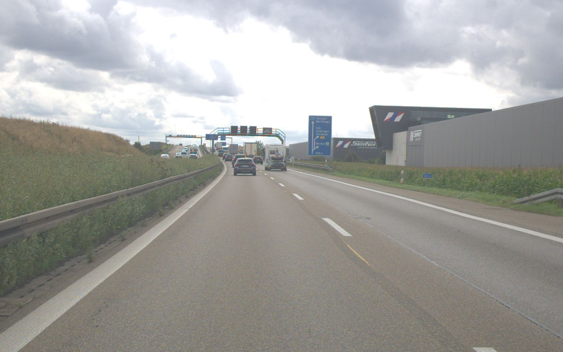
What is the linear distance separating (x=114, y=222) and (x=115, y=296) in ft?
25.2

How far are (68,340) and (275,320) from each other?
6.67 feet

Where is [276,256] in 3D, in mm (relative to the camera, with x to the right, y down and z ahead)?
(-76, 1223, 16387)

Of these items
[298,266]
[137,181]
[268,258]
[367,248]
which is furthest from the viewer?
[137,181]

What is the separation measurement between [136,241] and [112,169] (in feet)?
9.01

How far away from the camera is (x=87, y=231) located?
639 inches

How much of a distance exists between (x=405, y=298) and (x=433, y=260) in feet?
14.9

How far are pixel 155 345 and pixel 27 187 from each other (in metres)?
5.92

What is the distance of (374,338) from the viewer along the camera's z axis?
9.13m

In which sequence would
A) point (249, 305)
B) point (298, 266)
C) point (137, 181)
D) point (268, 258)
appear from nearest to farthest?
1. point (249, 305)
2. point (298, 266)
3. point (268, 258)
4. point (137, 181)

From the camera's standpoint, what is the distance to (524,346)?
867 cm

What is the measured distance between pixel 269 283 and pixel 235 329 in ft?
11.4

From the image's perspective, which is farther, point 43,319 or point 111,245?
point 111,245

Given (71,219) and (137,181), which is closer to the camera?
(71,219)

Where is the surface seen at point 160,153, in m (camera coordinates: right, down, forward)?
(-3.82, -0.70, 33.99)

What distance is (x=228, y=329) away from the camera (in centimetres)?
952

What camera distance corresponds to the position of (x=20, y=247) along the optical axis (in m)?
12.3

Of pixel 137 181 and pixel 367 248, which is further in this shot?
pixel 137 181

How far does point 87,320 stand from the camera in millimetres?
9899

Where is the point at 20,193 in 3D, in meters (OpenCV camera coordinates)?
(-3.27, 0.22, 13.49)

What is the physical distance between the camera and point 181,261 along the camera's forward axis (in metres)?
15.4

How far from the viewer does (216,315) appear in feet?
33.7

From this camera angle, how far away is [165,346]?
866 centimetres
